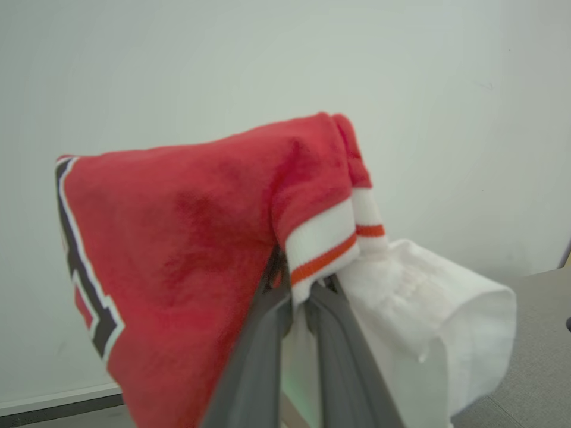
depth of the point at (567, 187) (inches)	45.4
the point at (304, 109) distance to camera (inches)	24.2
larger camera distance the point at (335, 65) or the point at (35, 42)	point at (335, 65)
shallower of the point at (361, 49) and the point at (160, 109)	point at (160, 109)
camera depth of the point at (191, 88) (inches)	20.6
